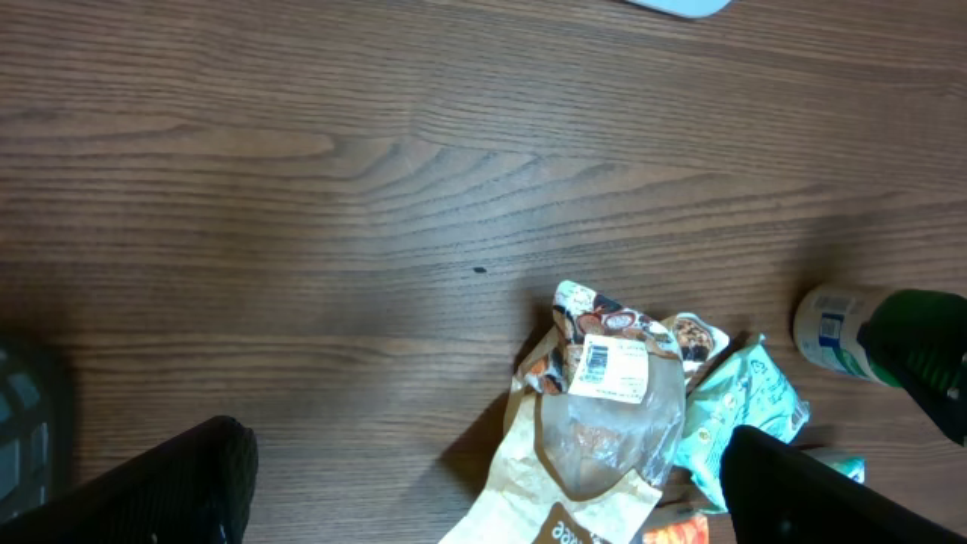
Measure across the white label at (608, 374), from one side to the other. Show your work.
True span ≈ 3.6 cm
Edge pixels: (605, 398), (614, 339)
Apparent span = √((614 - 605)² + (398 - 339)²) = 60 px
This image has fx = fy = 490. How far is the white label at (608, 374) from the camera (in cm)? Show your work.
Distance from the camera = focal length · true span / apparent span = 490 · 3.6 / 60 = 29.4 cm
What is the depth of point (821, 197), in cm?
38.0
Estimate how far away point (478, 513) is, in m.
0.261
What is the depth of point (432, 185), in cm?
31.5
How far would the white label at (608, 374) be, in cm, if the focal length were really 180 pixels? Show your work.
Distance from the camera = focal length · true span / apparent span = 180 · 3.6 / 60 = 10.8 cm
